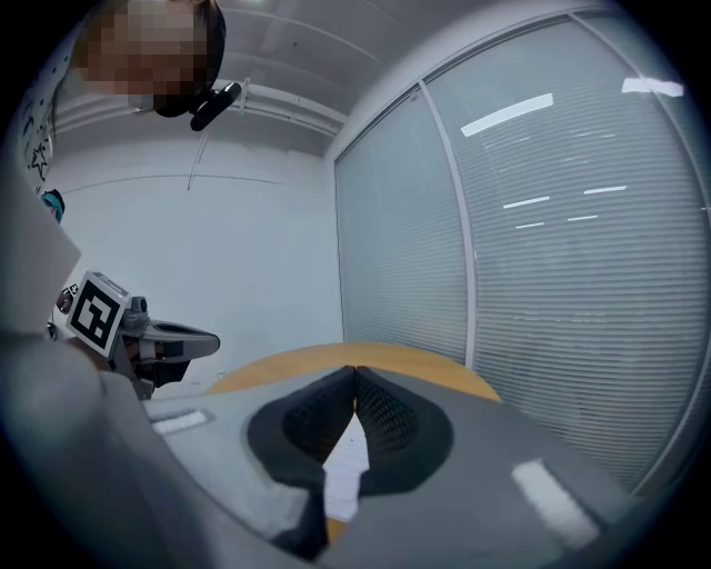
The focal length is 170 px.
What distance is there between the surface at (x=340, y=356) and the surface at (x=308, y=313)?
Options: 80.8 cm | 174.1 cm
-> 80.8 cm
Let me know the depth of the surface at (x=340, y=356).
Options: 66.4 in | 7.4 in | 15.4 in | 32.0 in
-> 32.0 in
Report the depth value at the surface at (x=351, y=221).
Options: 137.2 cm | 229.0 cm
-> 137.2 cm
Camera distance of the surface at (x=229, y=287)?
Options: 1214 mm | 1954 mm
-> 1214 mm
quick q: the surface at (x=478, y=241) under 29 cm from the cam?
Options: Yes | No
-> No
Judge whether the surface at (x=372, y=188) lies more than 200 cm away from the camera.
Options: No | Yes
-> No
